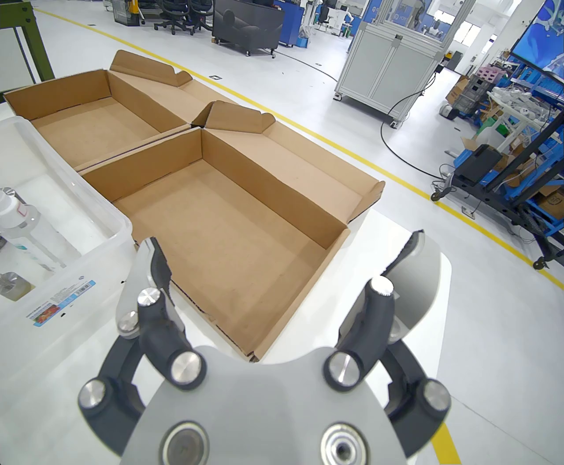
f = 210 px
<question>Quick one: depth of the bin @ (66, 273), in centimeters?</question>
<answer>18.1 centimeters</answer>
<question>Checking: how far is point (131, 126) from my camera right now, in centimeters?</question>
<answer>45.7 centimeters</answer>
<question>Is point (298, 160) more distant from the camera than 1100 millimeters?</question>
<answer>no</answer>
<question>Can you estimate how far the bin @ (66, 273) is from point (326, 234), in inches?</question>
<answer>12.6 inches</answer>
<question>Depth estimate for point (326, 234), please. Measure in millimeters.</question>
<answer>349 millimeters</answer>
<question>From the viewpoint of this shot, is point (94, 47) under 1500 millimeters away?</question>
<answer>no</answer>
